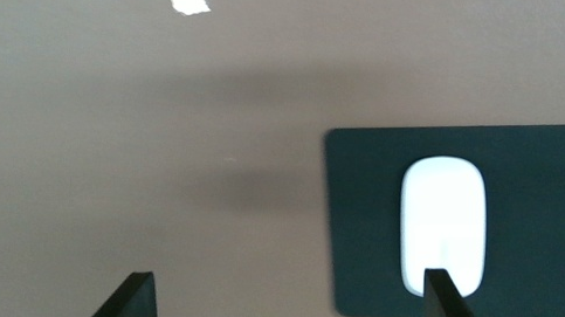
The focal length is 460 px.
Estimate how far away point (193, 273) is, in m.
0.393
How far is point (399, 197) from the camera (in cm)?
34.8
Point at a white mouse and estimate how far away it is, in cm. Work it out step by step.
Location: (442, 200)
Opposite edges: (401, 226), (484, 226)
Apparent size = 484 - 401 = 83 px
Actual size ~ 6.1 cm
Distance = focal length * actual size / apparent size = 460 * 6.1 / 83 = 33.8 cm
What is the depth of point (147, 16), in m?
0.352
